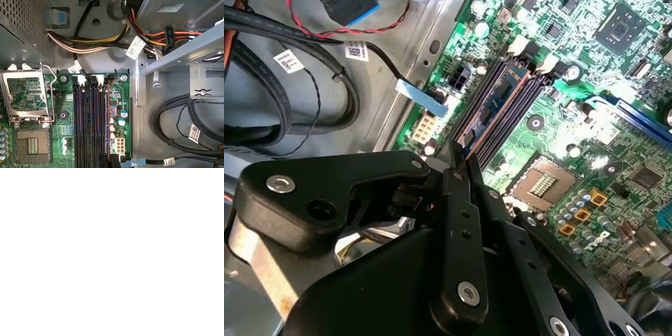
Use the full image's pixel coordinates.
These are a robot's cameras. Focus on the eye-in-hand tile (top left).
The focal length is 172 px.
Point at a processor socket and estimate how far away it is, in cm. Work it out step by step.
Location: (31, 145)
Edges: (33, 129), (33, 163)
Span in pixels = 163 - 129 = 34 px
Real span ~ 4.0 cm
Distance = focal length * real span / span in pixels = 172 * 4.0 / 34 = 20.2 cm
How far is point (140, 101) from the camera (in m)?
0.21
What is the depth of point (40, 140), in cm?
20.6
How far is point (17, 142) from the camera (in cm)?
20.4
